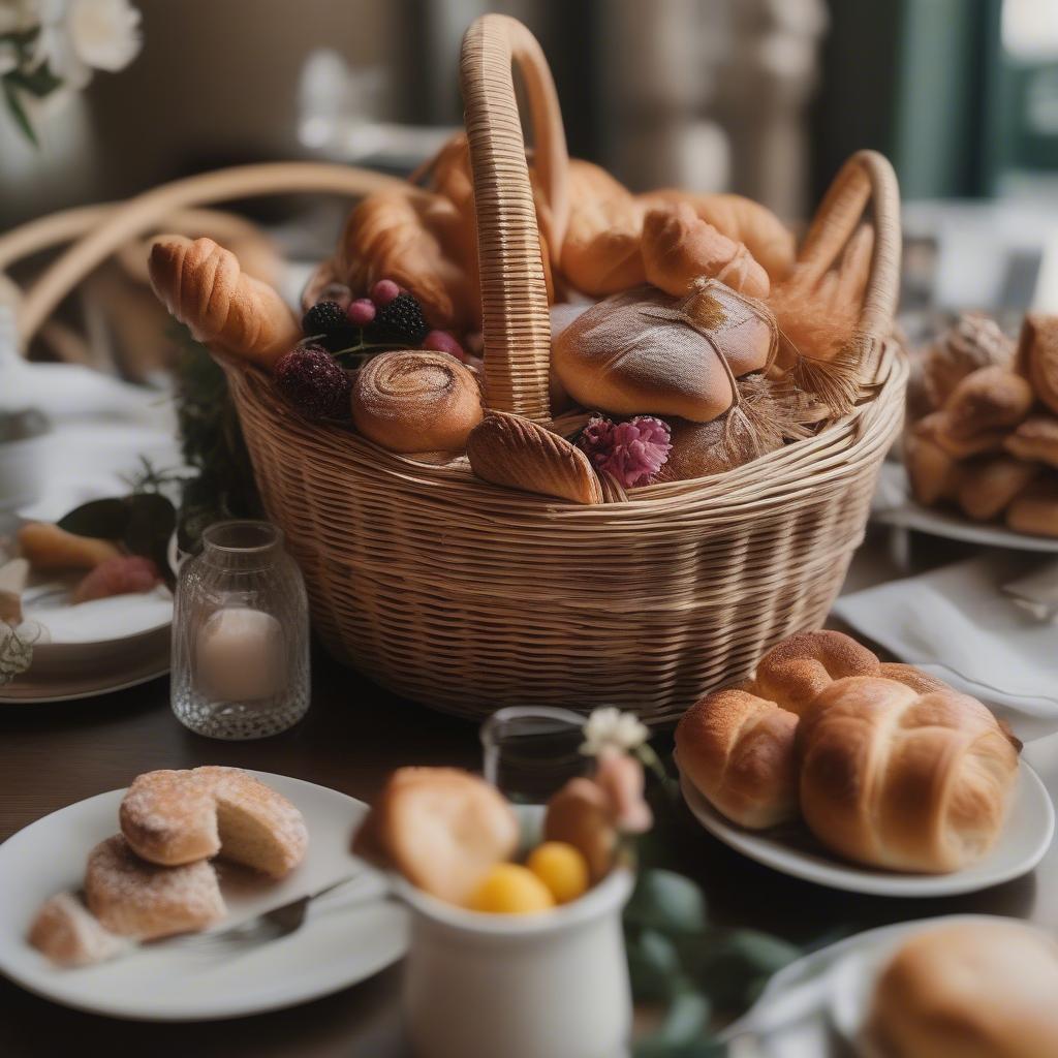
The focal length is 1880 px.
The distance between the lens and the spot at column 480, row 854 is 819mm.
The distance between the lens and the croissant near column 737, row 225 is 1260mm.
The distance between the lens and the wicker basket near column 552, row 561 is 1026mm.
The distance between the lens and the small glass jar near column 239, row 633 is 1073mm.
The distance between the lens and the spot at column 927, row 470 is 1356mm.
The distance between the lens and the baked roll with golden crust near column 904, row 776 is 913mm.
